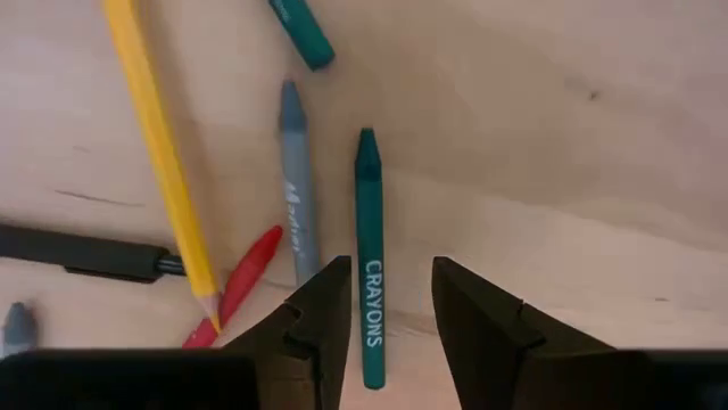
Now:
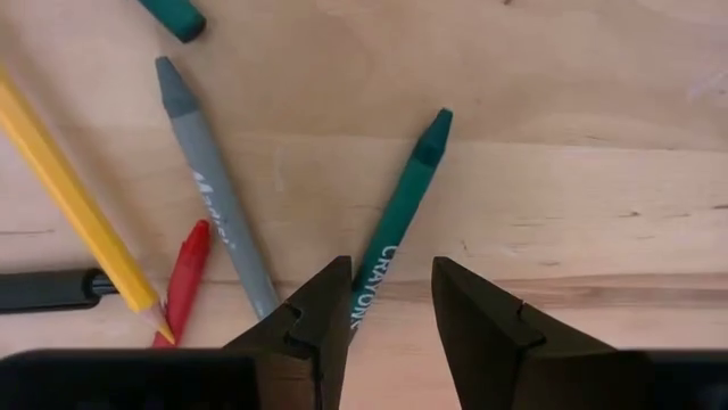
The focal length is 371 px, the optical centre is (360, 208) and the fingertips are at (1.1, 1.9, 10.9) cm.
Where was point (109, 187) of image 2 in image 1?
[203, 178]
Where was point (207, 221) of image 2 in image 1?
[282, 228]
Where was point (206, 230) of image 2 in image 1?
[278, 235]
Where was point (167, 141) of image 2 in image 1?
[269, 149]
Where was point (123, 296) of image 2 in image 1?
[189, 279]
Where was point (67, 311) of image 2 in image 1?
[129, 282]
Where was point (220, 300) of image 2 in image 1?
[270, 300]
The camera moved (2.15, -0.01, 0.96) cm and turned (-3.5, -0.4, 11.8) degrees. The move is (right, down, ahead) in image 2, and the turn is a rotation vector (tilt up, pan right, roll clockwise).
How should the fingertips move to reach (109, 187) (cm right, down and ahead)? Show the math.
Match in image 1: (203, 178)
Lens distortion: small
Corrected for the turn = (203, 178) rotated by (3.5, 0.4, -11.8) degrees = (200, 188)
Shift in x = 200 − 109 = 91 px
Pixels from centre = 200 − 360 = -160 px
Depth = (focal length × move right − pixels from centre × move ahead) / shift = (371 × 2.15 − (-160) × 0.96) / 91 = (797.65 − (-153.6)) / 91 = 951.25 / 91 = 10.5 cm
Right of the camera = (x − centre x) × depth / focal length = (109 − 360) × 10.5 / 371 = -7.1 cm
Down from the camera = (y − centre y) × depth / focal length = (187 − 208) × 10.5 / 371 = -0.6 cm
From the fingertips = (right, down, depth) − fingertips = (-7.1, -0.6, 10.5) − (1.1, 1.9, 10.9) = (-8.2, -2.5, -0.4) cm
Would closing now pinch that exact spot? no
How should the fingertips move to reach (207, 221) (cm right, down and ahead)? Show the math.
Match in image 1: (282, 228)
Lens distortion: small
Corrected for the turn = (282, 228) rotated by (3.5, 0.4, -11.8) degrees = (288, 221)
Shift in x = 288 − 207 = 81 px
Pixels from centre = 288 − 360 = -72 px
Depth = (focal length × move right − pixels from centre × move ahead) / shift = (371 × 2.15 − (-72) × 0.96) / 81 = (797.65 − (-69.12)) / 81 = 866.77 / 81 = 10.7 cm
Right of the camera = (x − centre x) × depth / focal length = (207 − 360) × 10.7 / 371 = -4.4 cm
Down from the camera = (y − centre y) × depth / focal length = (221 − 208) × 10.7 / 371 = 0.4 cm
From the fingertips = (right, down, depth) − fingertips = (-4.4, 0.4, 10.7) − (1.1, 1.9, 10.9) = (-5.5, -1.5, -0.2) cm
Would closing now pinch that exact spot? no
